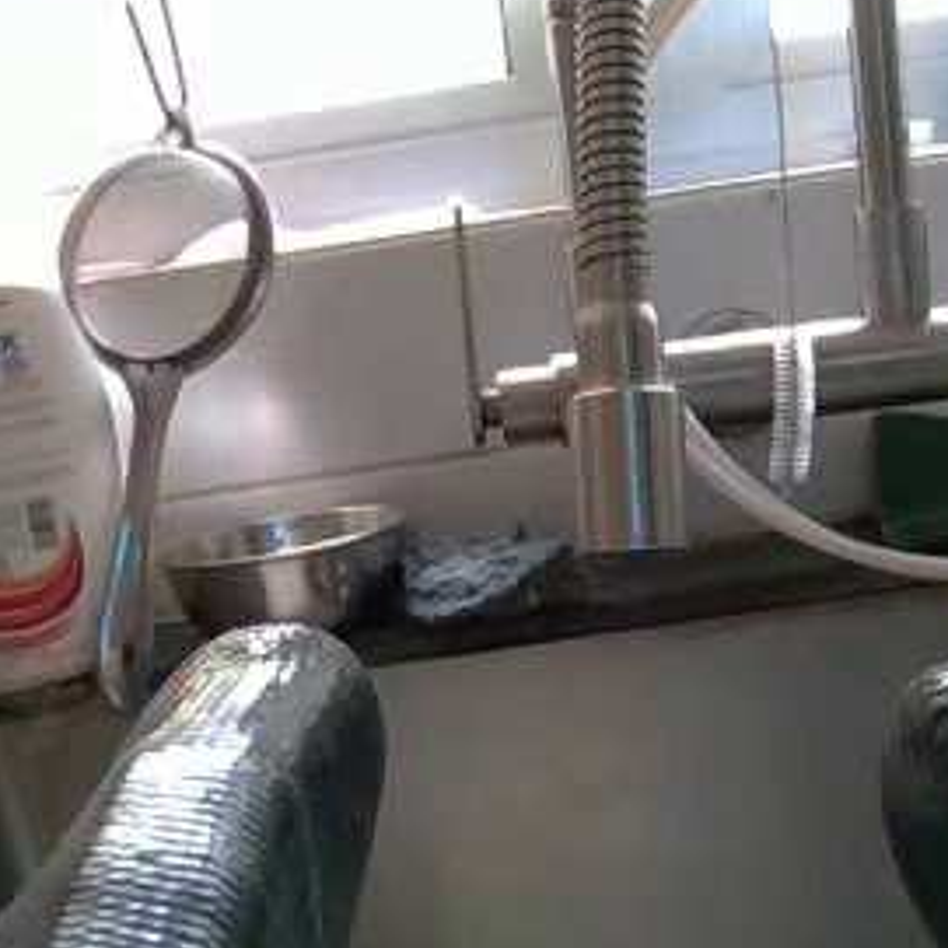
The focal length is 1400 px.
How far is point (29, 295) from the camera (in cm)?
44.9
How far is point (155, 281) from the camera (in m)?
0.481
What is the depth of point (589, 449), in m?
0.272
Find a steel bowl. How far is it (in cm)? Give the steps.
Pixel: (316, 564)
Endpoints: (175, 591), (400, 559)
Span in pixels = sqrt((400 - 175)**2 + (591 - 559)**2) = 227 px
Real span ~ 7.6 cm
Depth = focal length * real span / span in pixels = 1400 * 7.6 / 227 = 46.9 cm
